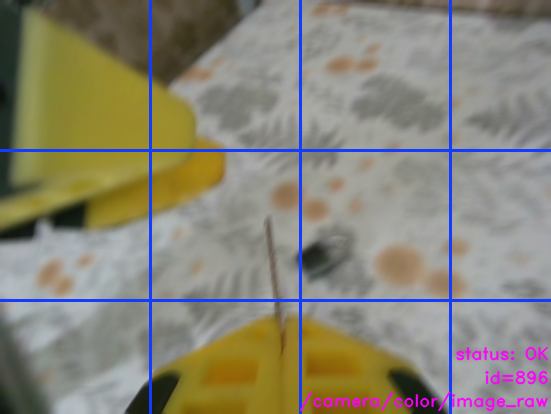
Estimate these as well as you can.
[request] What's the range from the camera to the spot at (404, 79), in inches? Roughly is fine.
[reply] 17 in.
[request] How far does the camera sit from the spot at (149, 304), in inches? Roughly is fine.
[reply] 14 in.
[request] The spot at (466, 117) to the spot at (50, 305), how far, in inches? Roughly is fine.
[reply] 21 in.
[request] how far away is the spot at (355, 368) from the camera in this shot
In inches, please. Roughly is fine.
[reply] 3 in.
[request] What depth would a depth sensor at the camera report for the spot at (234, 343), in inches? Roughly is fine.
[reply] 3 in.
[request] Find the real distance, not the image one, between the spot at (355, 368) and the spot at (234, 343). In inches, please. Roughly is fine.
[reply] 1 in.
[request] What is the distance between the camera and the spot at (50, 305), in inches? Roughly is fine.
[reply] 16 in.
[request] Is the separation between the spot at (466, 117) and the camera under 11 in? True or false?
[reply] False.
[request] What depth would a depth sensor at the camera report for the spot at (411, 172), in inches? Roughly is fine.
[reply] 14 in.
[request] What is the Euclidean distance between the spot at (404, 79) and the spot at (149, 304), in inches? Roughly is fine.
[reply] 17 in.
